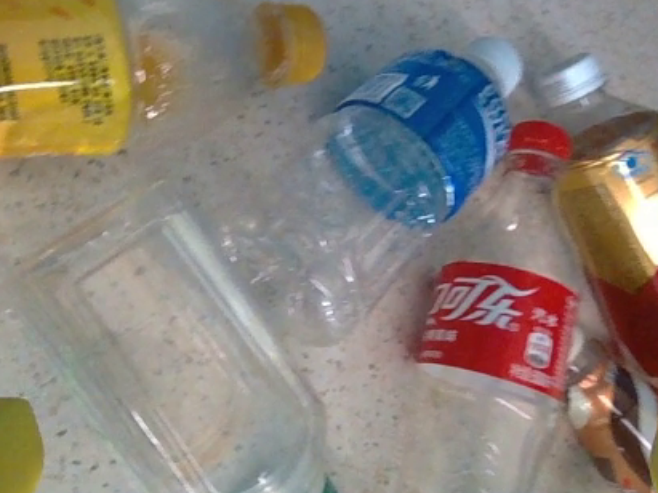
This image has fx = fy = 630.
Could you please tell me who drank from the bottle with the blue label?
I can't tell from the photo who drank from it.
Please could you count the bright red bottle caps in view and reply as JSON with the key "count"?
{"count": 1}
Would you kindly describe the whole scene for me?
Several clear plastic bottles lie close together on a pale, speckled surface. Their labels include yellow, blue, red and gold ones, and a clear container without a visible label lies at the lower left.
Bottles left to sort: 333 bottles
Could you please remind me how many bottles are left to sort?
333 bottles
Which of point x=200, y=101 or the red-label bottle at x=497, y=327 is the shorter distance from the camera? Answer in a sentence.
Point x=200, y=101 is nearer the lens.
